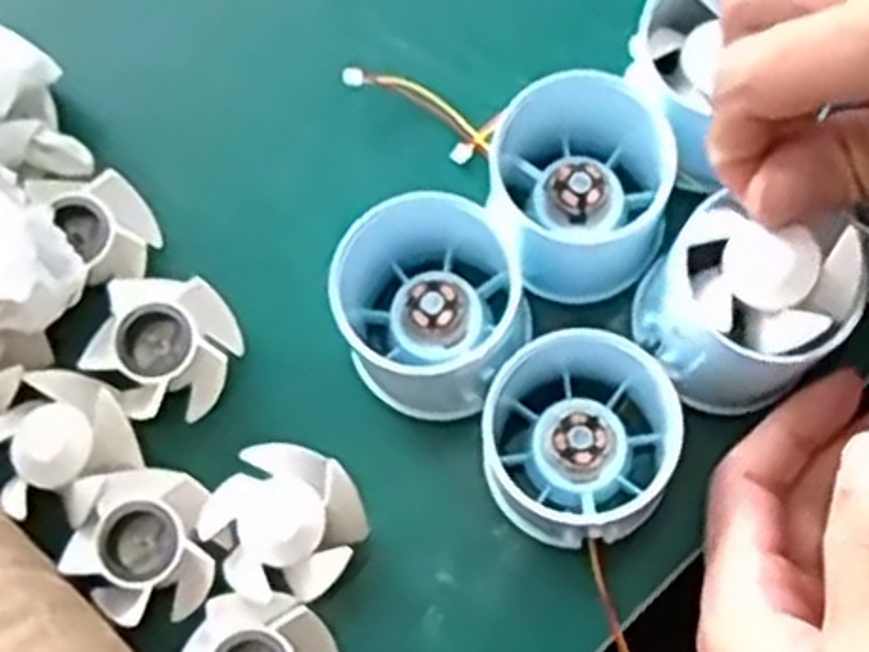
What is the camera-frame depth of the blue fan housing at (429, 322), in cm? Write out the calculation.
Edges: (430, 191), (430, 423)
Physical span across the view ≈ 6.7 cm
Apparent span = 423 − 191 = 232 px
Focal length ≈ 1190 px
Depth = focal length × physical span / apparent span = 1190 × 6.7 / 232 = 34.4 cm
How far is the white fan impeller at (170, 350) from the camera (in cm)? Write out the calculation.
Edges: (80, 354), (243, 354)
Physical span across the view ≈ 4.9 cm
Apparent span = 243 − 80 = 163 px
Depth = focal length × physical span / apparent span = 1190 × 4.9 / 163 = 35.8 cm
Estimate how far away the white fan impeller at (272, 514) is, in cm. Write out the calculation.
Edges: (196, 528), (369, 528)
Physical span across the view ≈ 5.0 cm
Apparent span = 369 − 196 = 173 px
Depth = focal length × physical span / apparent span = 1190 × 5.0 / 173 = 34.4 cm
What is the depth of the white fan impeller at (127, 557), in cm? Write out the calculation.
Edges: (134, 469), (134, 628)
Physical span across the view ≈ 4.6 cm
Apparent span = 628 − 469 = 159 px
Depth = focal length × physical span / apparent span = 1190 × 4.6 / 159 = 34.4 cm
